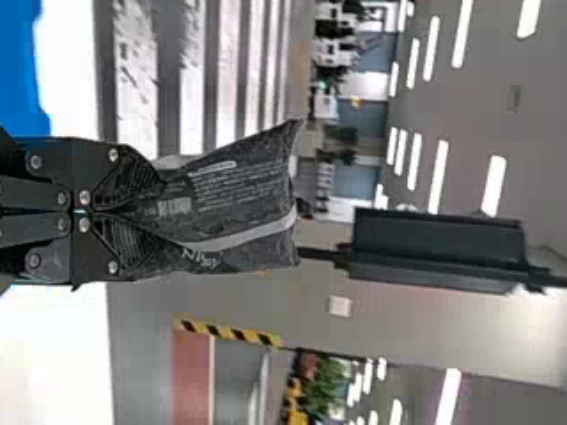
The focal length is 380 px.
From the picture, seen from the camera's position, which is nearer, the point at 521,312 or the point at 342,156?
the point at 521,312

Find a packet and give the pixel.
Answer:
[222,200]

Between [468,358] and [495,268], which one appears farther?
[468,358]

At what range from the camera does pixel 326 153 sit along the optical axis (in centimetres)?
1253.0

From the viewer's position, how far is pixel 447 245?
1616 mm

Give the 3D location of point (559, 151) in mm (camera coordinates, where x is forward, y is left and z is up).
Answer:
(2943, -2124, 472)

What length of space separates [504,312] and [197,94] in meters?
2.494

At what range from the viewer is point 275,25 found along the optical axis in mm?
5091

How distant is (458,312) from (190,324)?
1779 millimetres

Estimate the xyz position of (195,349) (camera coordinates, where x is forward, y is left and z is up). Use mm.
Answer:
(3348, 768, -1204)

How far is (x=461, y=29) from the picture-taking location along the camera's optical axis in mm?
5909

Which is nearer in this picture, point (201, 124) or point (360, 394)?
point (201, 124)

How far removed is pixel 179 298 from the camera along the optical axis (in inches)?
105.24

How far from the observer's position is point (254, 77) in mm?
4301

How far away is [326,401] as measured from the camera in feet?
24.860

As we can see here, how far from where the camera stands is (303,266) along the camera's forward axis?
8.120ft

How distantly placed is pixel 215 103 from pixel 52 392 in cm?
290.7

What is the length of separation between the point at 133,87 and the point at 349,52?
8620 mm
